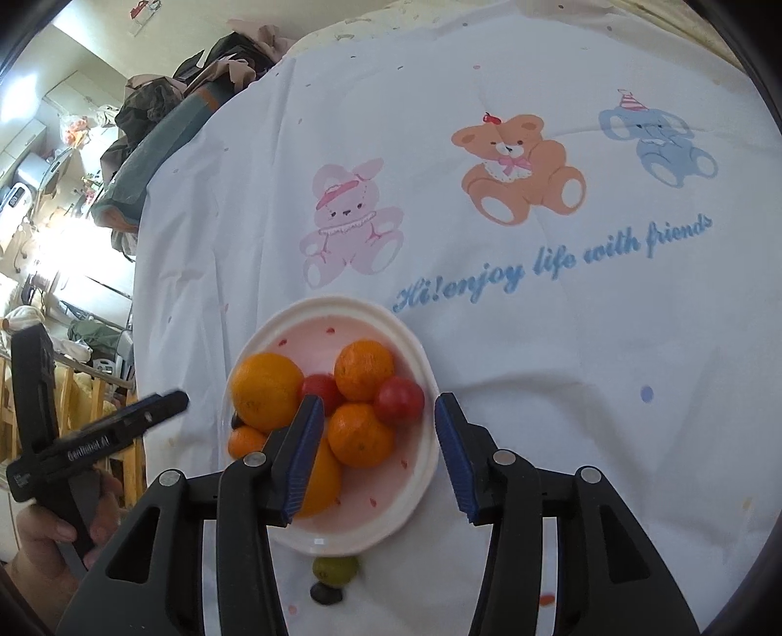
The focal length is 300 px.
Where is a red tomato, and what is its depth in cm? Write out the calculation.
Position in the image: (397, 405)
Opposite edges: (376, 396), (423, 408)
Span in the image = √((423 − 376)² + (408 − 396)²) = 49 px
Real span ≈ 2.8 cm
Depth = focal length × real span ÷ span in the image = 300 × 2.8 ÷ 49 = 17.1 cm
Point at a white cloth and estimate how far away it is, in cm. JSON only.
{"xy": [634, 365], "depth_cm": 13.0}
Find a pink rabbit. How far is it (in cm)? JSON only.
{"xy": [359, 235], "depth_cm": 26.7}
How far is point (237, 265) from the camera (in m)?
0.326
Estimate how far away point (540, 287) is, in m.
0.175
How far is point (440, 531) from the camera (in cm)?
15.2
